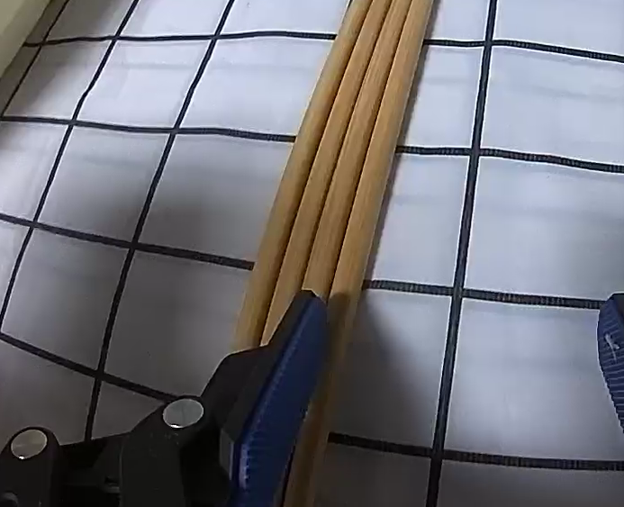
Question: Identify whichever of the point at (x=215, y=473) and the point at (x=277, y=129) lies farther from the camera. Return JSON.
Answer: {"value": "point at (x=277, y=129)"}

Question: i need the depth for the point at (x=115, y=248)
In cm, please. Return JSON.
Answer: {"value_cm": 16.2}

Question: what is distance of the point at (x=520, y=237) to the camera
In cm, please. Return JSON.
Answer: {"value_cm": 13.1}

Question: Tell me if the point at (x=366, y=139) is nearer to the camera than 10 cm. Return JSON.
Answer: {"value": false}

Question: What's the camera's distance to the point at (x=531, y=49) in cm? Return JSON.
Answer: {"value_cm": 14.8}

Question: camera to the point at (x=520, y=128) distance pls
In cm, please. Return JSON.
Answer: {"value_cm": 14.1}

